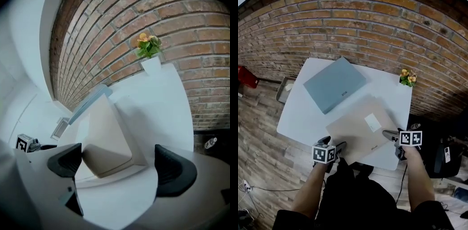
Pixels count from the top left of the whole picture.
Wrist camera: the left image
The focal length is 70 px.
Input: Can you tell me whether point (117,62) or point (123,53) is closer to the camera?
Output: point (123,53)
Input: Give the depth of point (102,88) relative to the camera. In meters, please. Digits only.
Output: 0.341
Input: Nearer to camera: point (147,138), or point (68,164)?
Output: point (68,164)
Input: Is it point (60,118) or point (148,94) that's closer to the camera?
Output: point (148,94)
